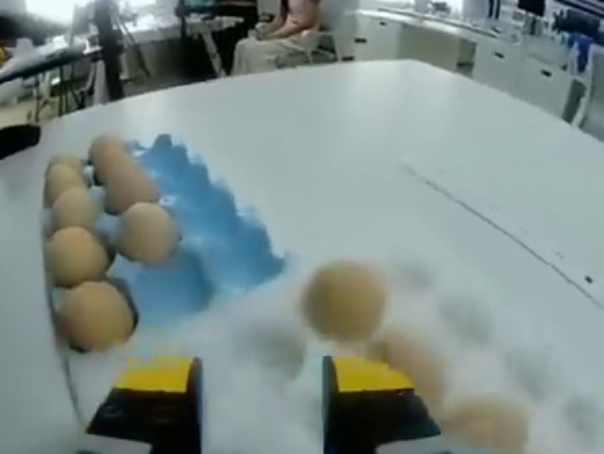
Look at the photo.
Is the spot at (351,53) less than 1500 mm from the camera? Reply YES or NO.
NO
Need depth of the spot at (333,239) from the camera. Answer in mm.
276 mm
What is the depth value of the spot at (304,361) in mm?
157 mm
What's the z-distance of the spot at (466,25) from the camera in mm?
4030 mm
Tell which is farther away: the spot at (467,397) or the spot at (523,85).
The spot at (523,85)
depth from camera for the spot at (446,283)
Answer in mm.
215 mm
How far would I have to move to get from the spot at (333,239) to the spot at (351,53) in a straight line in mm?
3434 mm
